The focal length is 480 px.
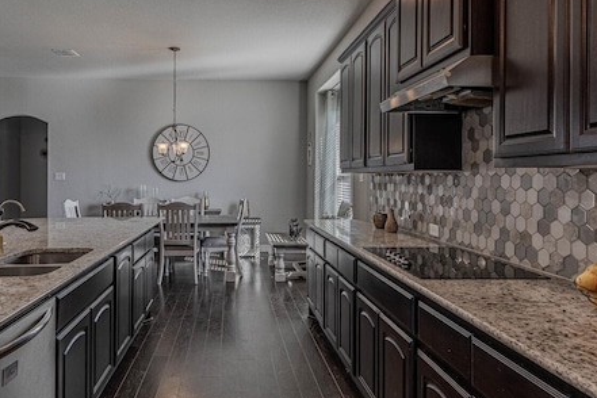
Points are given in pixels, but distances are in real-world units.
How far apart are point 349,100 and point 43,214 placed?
6.91m

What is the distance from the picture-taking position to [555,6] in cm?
149

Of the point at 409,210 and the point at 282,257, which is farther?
the point at 282,257

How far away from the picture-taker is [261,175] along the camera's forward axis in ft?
25.8

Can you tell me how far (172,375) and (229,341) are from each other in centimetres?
70

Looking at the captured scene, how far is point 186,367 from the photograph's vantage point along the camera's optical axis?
3209 mm

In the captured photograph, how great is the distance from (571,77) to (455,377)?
0.98 m

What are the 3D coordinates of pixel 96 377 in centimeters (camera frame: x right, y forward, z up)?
(-106, 248, -93)

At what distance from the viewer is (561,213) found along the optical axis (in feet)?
6.57

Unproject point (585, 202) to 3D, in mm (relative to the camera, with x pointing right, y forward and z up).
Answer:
(1057, 1875, -8)

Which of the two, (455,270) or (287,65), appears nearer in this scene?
(455,270)

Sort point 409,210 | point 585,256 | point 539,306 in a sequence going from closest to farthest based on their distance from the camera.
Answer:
point 539,306 < point 585,256 < point 409,210

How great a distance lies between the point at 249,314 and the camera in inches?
175

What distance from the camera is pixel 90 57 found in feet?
19.7

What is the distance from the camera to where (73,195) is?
7436mm

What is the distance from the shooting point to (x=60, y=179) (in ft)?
24.3

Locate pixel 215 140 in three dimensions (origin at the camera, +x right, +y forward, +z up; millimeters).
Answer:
(-1362, 7706, 969)

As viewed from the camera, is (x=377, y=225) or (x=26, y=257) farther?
(x=377, y=225)

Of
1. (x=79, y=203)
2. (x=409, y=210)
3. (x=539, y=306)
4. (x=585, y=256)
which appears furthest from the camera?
(x=79, y=203)

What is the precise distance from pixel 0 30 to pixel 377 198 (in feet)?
14.1

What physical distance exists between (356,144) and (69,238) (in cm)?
226

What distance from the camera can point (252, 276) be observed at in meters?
6.10

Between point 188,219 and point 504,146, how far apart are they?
4.34m
